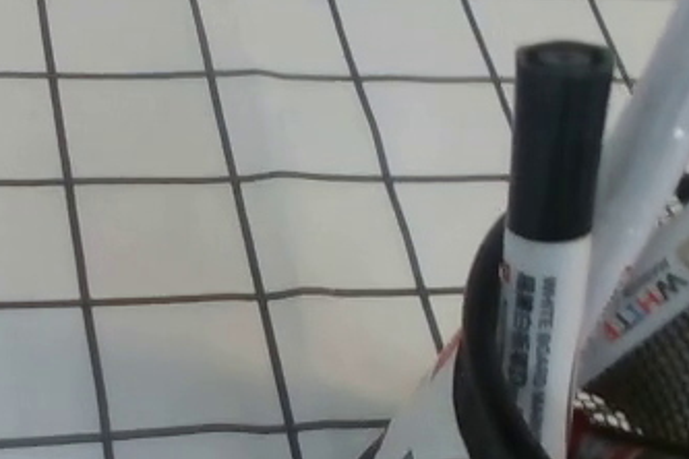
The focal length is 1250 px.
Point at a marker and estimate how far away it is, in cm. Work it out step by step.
Pixel: (563, 79)
Opposite edges: (502, 250), (589, 256)
Apparent size = sqrt((589 - 502)^2 + (256 - 250)^2) = 87 px
Real size ≈ 1.4 cm
Depth = focal length * real size / apparent size = 1250 * 1.4 / 87 = 20.1 cm
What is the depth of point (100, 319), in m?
0.321
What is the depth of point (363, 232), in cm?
35.4
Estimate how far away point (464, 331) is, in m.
0.221
